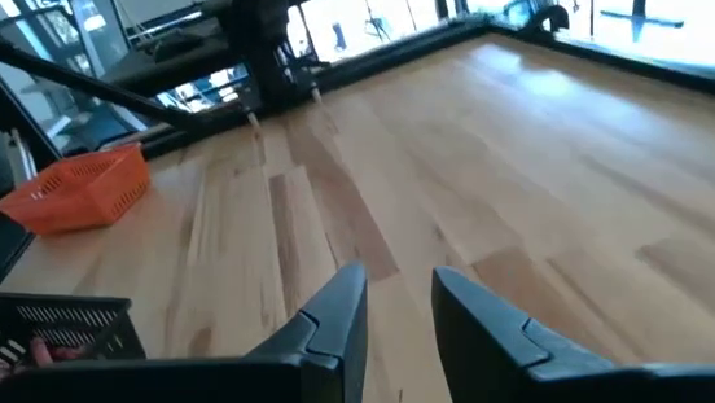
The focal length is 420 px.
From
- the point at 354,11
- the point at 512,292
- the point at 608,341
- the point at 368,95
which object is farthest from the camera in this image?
the point at 354,11

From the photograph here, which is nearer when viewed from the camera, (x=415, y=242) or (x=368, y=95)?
(x=415, y=242)

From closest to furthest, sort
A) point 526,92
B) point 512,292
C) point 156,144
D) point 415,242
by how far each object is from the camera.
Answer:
point 512,292 → point 415,242 → point 526,92 → point 156,144

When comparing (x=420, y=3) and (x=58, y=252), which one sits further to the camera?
(x=420, y=3)

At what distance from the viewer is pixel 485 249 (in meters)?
0.297

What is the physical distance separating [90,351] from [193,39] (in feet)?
3.124

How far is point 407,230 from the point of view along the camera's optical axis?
1.119ft

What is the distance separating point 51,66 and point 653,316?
0.725 meters

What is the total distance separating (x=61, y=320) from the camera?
318 millimetres

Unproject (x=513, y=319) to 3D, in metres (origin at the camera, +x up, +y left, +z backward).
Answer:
(-0.021, -0.028, -0.074)

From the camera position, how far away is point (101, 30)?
177.2cm

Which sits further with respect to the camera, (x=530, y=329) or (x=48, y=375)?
(x=530, y=329)

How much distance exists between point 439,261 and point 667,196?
0.165 m

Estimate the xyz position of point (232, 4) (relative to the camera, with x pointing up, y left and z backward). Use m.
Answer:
(0.272, 0.173, -0.590)

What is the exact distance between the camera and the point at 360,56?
728mm

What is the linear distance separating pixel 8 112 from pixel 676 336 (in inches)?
30.95

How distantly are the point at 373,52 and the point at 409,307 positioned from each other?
56.0 centimetres

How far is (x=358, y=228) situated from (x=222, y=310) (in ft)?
0.416

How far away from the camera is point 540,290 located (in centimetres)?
25.4

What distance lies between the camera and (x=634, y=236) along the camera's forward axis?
0.876ft

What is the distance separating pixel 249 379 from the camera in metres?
0.036

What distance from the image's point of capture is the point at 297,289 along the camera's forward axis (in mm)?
321

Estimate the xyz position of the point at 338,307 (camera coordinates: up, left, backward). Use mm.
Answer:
(-20, 3, -78)
